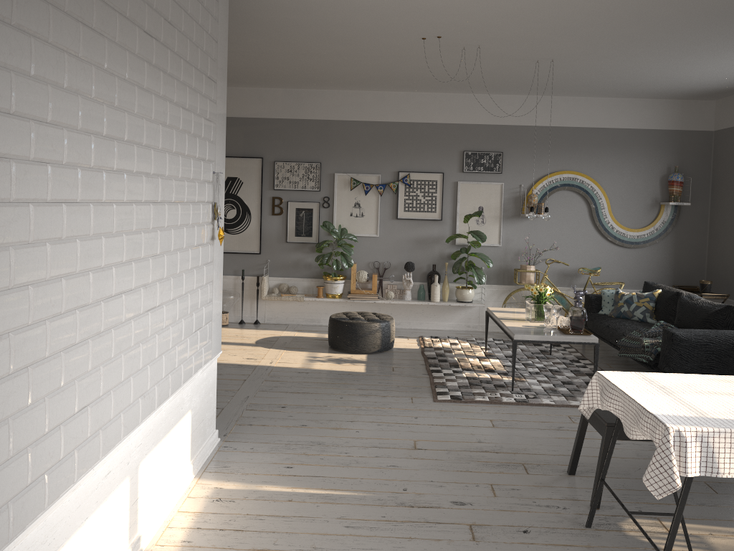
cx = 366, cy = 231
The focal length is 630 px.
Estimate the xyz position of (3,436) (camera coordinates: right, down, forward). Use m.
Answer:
(-1.00, 0.56, 1.74)

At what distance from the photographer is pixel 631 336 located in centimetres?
609

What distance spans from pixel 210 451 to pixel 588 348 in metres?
4.86

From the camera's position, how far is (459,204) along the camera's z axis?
803 centimetres

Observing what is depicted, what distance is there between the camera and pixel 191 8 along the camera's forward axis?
3263 millimetres

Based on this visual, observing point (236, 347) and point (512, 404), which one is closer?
point (512, 404)

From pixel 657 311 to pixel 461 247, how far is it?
2404mm

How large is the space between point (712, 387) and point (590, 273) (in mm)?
5068

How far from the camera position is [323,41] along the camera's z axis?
5.60m

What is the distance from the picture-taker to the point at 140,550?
9.23 feet

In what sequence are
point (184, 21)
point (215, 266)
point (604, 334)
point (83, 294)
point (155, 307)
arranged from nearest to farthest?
point (83, 294)
point (155, 307)
point (184, 21)
point (215, 266)
point (604, 334)

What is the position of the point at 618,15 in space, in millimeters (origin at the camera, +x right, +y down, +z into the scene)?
(1823, -1566, 4589)

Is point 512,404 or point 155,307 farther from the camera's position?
point 512,404

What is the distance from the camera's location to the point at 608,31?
5022 mm

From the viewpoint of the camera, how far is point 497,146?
8.01m

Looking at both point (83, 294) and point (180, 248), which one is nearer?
point (83, 294)

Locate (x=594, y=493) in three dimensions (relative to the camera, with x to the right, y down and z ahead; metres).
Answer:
(1.21, 1.39, 3.37)

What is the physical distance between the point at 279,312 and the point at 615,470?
506 cm

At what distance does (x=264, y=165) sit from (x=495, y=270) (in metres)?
3.24

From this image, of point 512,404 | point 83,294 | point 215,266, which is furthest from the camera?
point 512,404

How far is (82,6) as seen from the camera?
2.10m

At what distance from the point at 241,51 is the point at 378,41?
141 centimetres

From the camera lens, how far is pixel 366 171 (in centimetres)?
806
